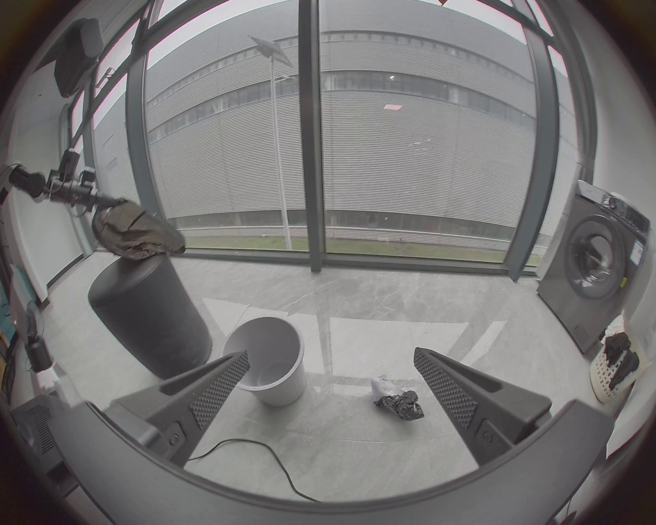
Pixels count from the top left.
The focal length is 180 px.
Question: Which is the more faraway one, the surface at (261, 246) or the surface at (311, 368)?
A) the surface at (311, 368)
B) the surface at (261, 246)
Answer: B

Question: How far from the camera would you say the surface at (380, 215) is?
A) 1.52 meters
B) 0.43 meters
C) 0.65 meters
D) 1.00 meters
Answer: D

Question: Tell me how far into the scene the surface at (290, 276) sits, measured from the camera.
A) 1.07 meters
B) 2.11 meters
C) 0.27 meters
D) 0.54 meters
Answer: A

Question: Say the depth of the surface at (170, 202).
A) 1.11 meters
B) 0.44 meters
C) 0.70 meters
D) 0.28 meters
Answer: A

Question: Work out how far the surface at (460, 267) is from the camera's viewpoint.
A) 1.02 meters
B) 2.32 meters
C) 0.67 meters
D) 1.54 meters
Answer: A

Question: How far are the surface at (290, 276) and the surface at (442, 240) from each other?
A) 1.00 meters
B) 0.22 meters
C) 0.10 meters
D) 0.47 meters
Answer: A

